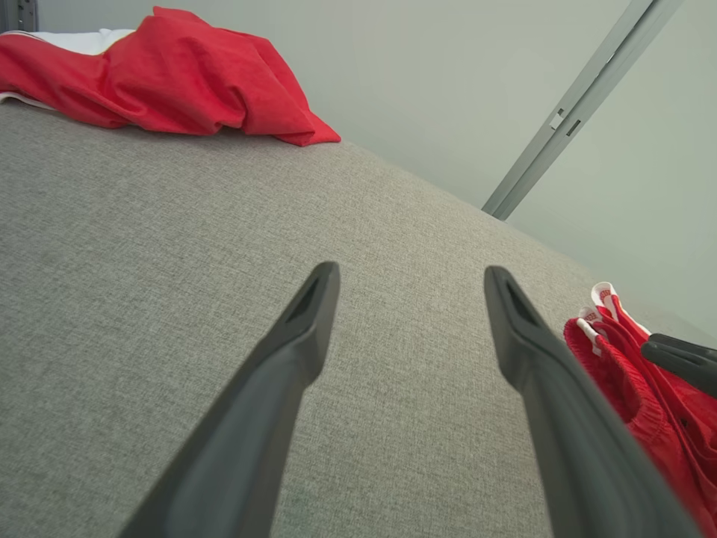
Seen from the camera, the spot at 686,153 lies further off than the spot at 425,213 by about 10 inches.
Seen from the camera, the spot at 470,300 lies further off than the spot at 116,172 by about 2 inches.
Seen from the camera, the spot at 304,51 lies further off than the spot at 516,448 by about 15 inches.
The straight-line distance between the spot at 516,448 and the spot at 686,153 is 29 inches.
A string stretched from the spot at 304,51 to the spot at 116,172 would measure 18 inches.
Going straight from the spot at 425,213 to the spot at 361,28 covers 15 inches.
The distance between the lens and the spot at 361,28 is 22 inches.
